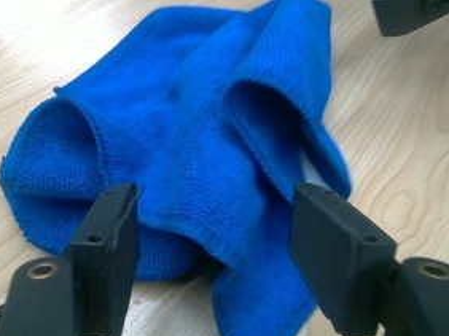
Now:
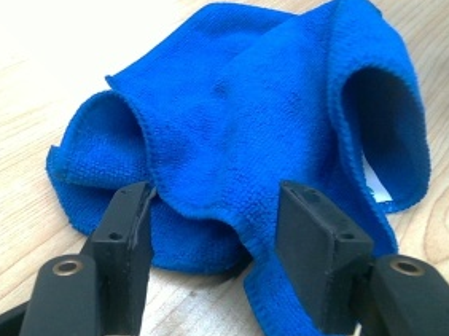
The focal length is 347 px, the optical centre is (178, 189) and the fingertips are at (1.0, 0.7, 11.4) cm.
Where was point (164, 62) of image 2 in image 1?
[115, 70]
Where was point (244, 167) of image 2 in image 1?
[200, 175]
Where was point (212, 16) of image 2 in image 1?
[160, 21]
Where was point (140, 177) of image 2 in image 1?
[93, 185]
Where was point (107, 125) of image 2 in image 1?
[58, 132]
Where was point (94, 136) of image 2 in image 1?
[45, 144]
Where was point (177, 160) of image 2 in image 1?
[132, 164]
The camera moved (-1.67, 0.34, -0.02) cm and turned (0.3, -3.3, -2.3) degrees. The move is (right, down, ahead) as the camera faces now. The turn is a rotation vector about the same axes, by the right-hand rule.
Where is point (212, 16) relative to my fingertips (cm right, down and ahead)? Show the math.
In image 1: (160, 21)
Lens distortion: small
Corrected for the turn = (160, 21) rotated by (-0.3, 3.3, 2.3) degrees = (187, 23)
Disparity in x = 187 - 212 = -25 px
Pixels from centre = 187 - 178 = 9 px
Depth = (focal length * move right - pixels from centre * move ahead) / disparity = (347 * (-1.67) - 9 * (-0.02)) / (-25) = (-579.49 - (-0.18)) / (-25) = -579.31 / (-25) = 23.2 cm
Right of the camera = (x - centre x) * depth / focal length = (212 - 178) * 23.2 / 347 = 2.3 cm
Down from the camera = (y - centre y) * depth / focal length = (16 - 189) * 23.2 / 347 = -11.6 cm
Offset = (right, down, depth) - fingertips = (2.3, -11.6, 23.2) - (1.0, 0.7, 11.4) = (1.3, -12.3, 11.8) cm
Between the fingers? no
